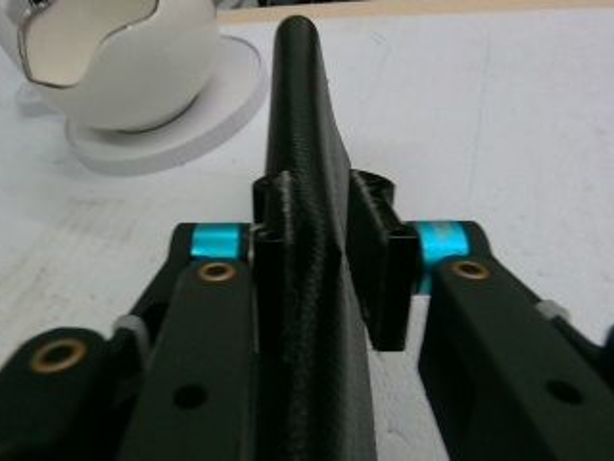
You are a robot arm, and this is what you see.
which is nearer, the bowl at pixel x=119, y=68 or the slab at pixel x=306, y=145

the slab

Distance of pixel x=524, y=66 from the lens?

approximately 27.9 cm

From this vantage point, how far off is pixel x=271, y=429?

approximately 7.9 cm

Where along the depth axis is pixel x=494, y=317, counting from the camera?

approximately 6.7 cm

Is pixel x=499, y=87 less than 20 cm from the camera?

no

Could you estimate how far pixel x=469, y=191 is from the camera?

approximately 22.3 cm

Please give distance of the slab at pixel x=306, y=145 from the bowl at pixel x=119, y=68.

approximately 16.3 cm

